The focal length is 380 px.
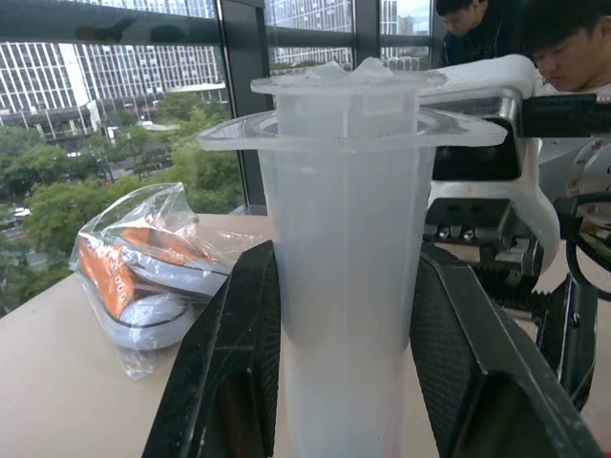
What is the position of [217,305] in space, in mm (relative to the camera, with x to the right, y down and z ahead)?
(-16, 14, 69)

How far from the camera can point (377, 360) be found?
0.086 meters

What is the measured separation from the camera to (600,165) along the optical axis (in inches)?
7.42

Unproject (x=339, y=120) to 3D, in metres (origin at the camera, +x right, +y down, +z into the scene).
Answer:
(0.006, -0.020, 0.069)

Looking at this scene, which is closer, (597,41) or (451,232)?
(451,232)

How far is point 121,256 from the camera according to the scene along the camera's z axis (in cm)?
36.3

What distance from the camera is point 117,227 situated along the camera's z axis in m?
0.392

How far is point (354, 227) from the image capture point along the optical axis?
73 millimetres

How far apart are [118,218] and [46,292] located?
20.9 centimetres

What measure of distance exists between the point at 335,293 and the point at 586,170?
18.8 centimetres

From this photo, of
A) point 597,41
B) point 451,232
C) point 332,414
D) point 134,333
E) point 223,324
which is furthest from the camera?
point 597,41

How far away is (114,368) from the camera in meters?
0.361

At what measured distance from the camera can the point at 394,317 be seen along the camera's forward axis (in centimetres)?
8.2

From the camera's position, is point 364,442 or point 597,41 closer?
point 364,442

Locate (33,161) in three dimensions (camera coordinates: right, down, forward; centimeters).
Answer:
(-75.2, -19.2, 102.6)

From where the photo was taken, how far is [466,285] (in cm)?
7.0

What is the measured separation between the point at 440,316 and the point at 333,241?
0.024 metres

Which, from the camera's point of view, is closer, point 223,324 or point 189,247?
point 223,324

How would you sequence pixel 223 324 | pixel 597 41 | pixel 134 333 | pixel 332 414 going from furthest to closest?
pixel 597 41 > pixel 134 333 > pixel 332 414 > pixel 223 324

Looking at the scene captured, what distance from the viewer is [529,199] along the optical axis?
155 millimetres

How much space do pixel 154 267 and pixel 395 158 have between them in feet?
1.087

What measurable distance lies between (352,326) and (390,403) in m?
0.026

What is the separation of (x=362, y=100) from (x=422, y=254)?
0.035 metres
